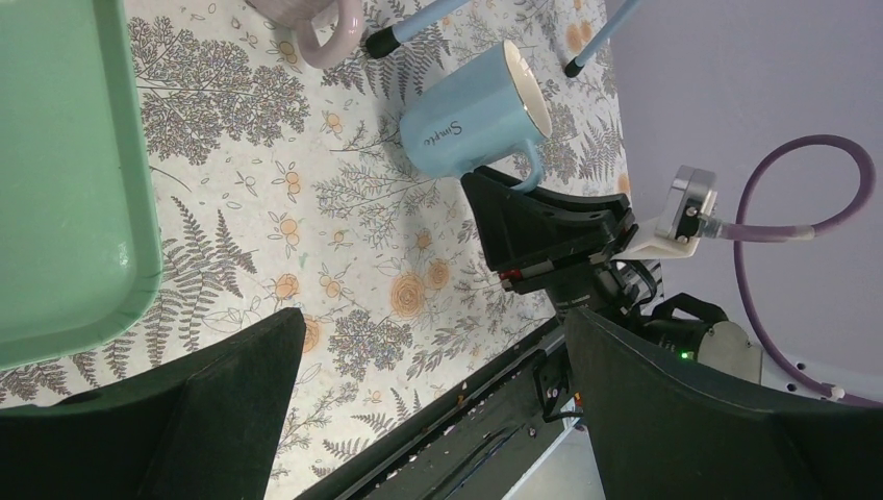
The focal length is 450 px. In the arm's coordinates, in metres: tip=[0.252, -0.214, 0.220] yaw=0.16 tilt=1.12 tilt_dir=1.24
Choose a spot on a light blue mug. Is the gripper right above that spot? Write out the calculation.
Light blue mug: at (476, 120)
Going straight down, the gripper lands at: (223, 290)
Gap right in the picture ≈ 0.145 m
Gap up in the picture ≈ 0.127 m
Picture right, in the arm's axes = (cos(yaw), sin(yaw)) = (cos(0.16), sin(0.16)) = (0.987, 0.159)
Picture up, in the arm's axes = (-sin(yaw), cos(yaw)) = (-0.159, 0.987)
Move = gap right × picture right + gap up × picture up = 0.145 × (0.987, 0.159) + 0.127 × (-0.159, 0.987) = (0.123, 0.148) m
Goal = tip + move = (0.252, -0.214) + (0.123, 0.148) = (0.375, -0.066) m
Distance to move = √(0.123² + 0.148²) = 0.192 m
Lined up (within 0.02 m)? 0.192 ≥ 0.02, so no
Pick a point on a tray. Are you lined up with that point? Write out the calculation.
Tray: at (81, 263)
Going straight down, the gripper lands at: (223, 290)
Gap right in the picture ≈ -0.076 m
Gap up in the picture ≈ 0.016 m
Picture right, in the arm's axes = (cos(yaw), sin(yaw)) = (cos(0.16), sin(0.16)) = (0.987, 0.159)
Picture up, in the arm's axes = (-sin(yaw), cos(yaw)) = (-0.159, 0.987)
Move = gap right × picture right + gap up × picture up = -0.076 × (0.987, 0.159) + 0.016 × (-0.159, 0.987) = (-0.078, 0.004) m
Goal = tip + move = (0.252, -0.214) + (-0.078, 0.004) = (0.174, -0.210) m
Distance to move = √((-0.078)² + 0.004²) = 0.078 m
Lined up (within 0.02 m)? 0.078 ≥ 0.02, so no
